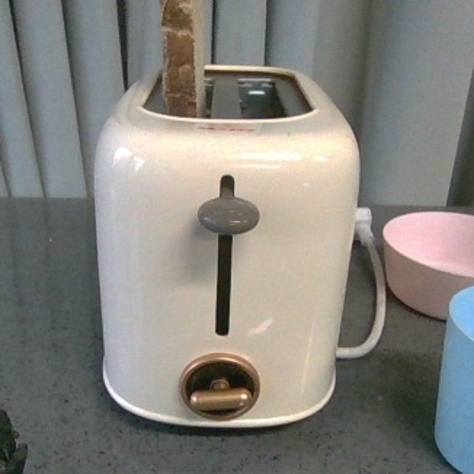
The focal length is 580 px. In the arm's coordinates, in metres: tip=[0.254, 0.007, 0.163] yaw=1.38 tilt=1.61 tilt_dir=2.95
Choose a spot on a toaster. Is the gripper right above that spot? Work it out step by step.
Toaster: at (227, 208)
Going straight down, the gripper lands: below the picture
Error right in the picture ≈ 0.003 m
Error up in the picture ≈ 0.135 m
Picture right, in the arm's axes = (cos(yaw), sin(yaw)) = (cos(1.38), sin(1.38)) = (0.190, 0.982)
Picture up, in the arm's axes = (-sin(yaw), cos(yaw)) = (-0.982, 0.190)
Move = error right × picture right + error up × picture up = 0.003 × (0.190, 0.982) + 0.135 × (-0.982, 0.190) = (-0.132, 0.029) m
Target = tip + move = (0.254, 0.007) + (-0.132, 0.029) = (0.122, 0.036) m
Distance to move = √((-0.132)² + 0.029²) = 0.135 m
Lined up (within 0.02 m)? 0.135 ≥ 0.02, so no
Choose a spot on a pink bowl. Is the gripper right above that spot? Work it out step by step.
Pink bowl: at (439, 255)
Going straight down, the gripper lands: below the picture
Error right in the picture ≈ 0.203 m
Error up in the picture ≈ 0.369 m
Picture right, in the arm's axes = (cos(yaw), sin(yaw)) = (cos(1.38), sin(1.38)) = (0.190, 0.982)
Picture up, in the arm's axes = (-sin(yaw), cos(yaw)) = (-0.982, 0.190)
Move = error right × picture right + error up × picture up = 0.203 × (0.190, 0.982) + 0.369 × (-0.982, 0.190) = (-0.324, 0.269) m
Target = tip + move = (0.254, 0.007) + (-0.324, 0.269) = (-0.070, 0.276) m
Distance to move = √((-0.324)² + 0.269²) = 0.421 m
Lined up (within 0.02 m)? 0.421 ≥ 0.02, so no
